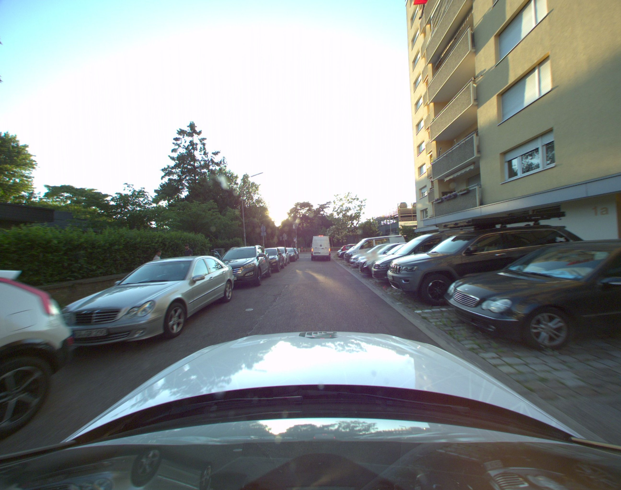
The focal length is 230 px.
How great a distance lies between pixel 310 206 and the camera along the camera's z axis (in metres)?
71.3

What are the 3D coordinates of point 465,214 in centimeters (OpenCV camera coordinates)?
(821, -160, 1270)

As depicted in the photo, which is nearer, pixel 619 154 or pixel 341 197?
pixel 619 154

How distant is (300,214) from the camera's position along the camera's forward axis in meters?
69.5

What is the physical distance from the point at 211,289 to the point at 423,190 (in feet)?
97.8

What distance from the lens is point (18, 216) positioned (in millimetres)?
10935

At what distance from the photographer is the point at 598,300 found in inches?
127

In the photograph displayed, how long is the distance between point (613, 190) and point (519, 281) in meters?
5.91

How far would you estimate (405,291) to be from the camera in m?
6.36

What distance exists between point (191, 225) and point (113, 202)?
794 cm

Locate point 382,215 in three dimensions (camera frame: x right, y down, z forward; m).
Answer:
(18.13, -7.38, 62.29)

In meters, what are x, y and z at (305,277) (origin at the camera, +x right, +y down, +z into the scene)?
(-0.47, 1.63, 11.36)

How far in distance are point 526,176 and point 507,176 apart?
1.30 meters

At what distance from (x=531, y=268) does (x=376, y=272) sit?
4.88 m

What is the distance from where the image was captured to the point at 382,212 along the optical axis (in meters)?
62.2

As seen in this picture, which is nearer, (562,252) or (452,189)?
(562,252)

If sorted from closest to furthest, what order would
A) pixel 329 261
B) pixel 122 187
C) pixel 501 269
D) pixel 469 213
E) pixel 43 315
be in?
pixel 43 315, pixel 501 269, pixel 469 213, pixel 122 187, pixel 329 261

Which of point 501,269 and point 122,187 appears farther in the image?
point 122,187

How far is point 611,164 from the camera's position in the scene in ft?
22.6

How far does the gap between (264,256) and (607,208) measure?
12.3 m

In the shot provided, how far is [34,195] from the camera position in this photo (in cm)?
3908

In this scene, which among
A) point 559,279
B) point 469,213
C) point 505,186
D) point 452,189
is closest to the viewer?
point 559,279

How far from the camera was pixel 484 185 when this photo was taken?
1204 cm
